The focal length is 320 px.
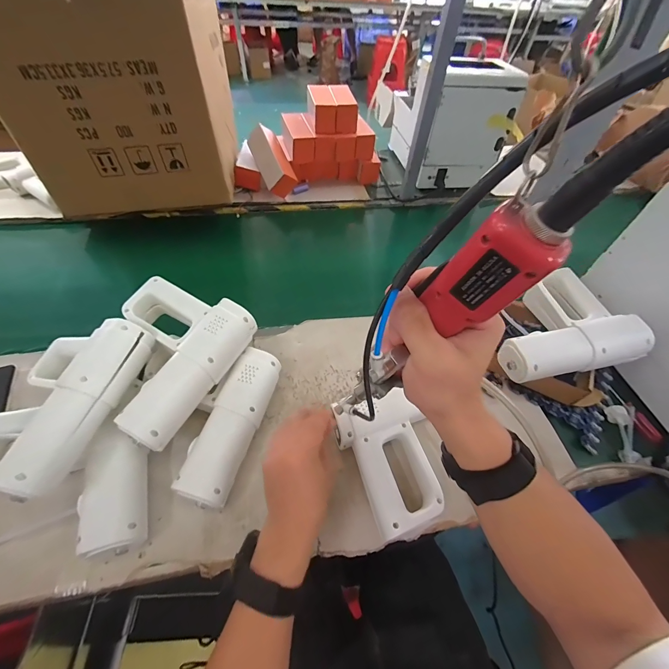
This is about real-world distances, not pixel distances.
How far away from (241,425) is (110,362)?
17.7cm

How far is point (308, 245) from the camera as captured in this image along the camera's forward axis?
937 millimetres

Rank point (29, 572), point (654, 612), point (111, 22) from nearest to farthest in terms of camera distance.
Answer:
point (654, 612) → point (29, 572) → point (111, 22)

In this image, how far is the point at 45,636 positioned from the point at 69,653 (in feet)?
0.380

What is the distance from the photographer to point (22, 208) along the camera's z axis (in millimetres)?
845

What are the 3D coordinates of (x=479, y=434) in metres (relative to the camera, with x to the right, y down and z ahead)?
(0.106, 0.073, 0.233)

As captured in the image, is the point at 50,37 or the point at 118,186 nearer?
the point at 50,37

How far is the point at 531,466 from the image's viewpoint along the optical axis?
0.799ft

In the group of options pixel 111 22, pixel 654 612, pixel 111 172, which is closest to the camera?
pixel 654 612

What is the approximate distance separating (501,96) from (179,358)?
0.937m

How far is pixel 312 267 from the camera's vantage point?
950 millimetres

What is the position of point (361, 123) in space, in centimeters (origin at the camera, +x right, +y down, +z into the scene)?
(7.3, -57.4, 86.5)

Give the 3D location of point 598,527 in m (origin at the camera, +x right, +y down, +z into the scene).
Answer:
(0.219, 0.160, 0.264)

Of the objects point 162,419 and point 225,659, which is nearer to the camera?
point 225,659

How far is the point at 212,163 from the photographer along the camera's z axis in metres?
0.692

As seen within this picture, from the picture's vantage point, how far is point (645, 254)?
0.501m

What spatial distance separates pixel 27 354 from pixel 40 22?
0.531m

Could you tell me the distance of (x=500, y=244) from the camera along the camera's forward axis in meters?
0.149

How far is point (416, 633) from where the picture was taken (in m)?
0.473

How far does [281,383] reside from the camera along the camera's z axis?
52.1 centimetres

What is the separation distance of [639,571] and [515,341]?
1.818 feet

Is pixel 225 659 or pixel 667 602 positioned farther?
pixel 667 602

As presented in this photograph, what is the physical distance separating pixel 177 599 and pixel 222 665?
84.0 centimetres
